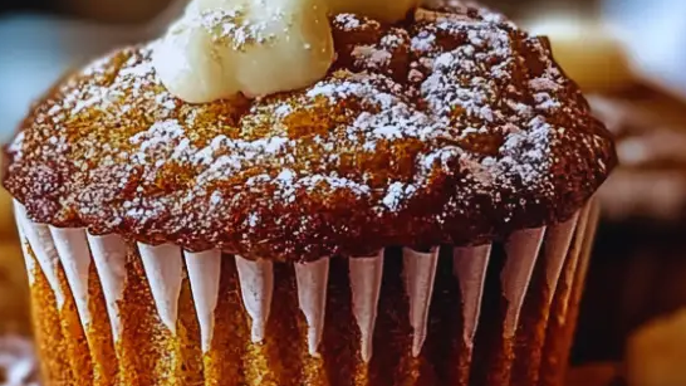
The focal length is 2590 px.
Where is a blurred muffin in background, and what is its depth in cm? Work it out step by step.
Location: (655, 194)
Edge pixels: (597, 18), (680, 307)
Apparent span = sqrt((680 - 597)^2 + (307 - 18)^2) = 301 px
Physical span ≈ 4.8 cm
Distance = focal length * physical span / apparent span = 2590 * 4.8 / 301 = 41.3 cm
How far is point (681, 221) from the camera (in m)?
0.414
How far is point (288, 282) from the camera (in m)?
0.293
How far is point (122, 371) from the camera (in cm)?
30.8
